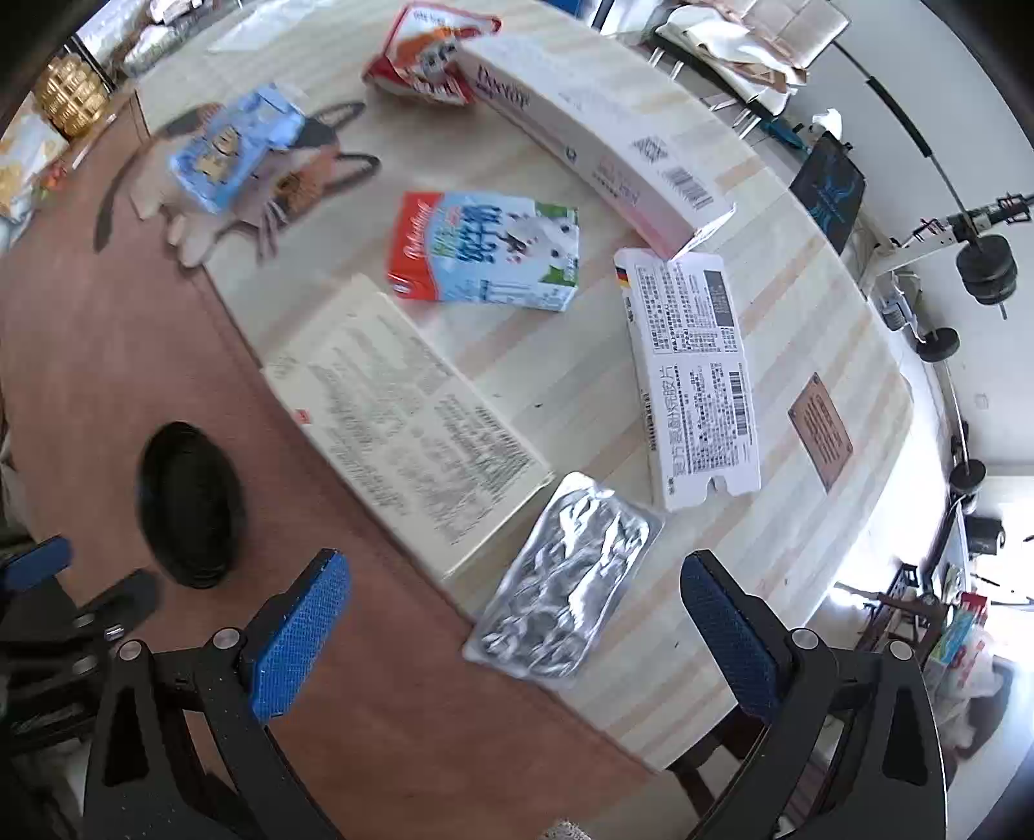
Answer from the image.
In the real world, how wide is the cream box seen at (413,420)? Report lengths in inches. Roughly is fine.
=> 3 inches
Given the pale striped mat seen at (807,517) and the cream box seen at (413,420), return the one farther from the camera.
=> the pale striped mat
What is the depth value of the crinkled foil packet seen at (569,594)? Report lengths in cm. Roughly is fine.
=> 20 centimeters
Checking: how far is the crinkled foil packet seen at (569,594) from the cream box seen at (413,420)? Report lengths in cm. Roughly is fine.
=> 12 centimeters
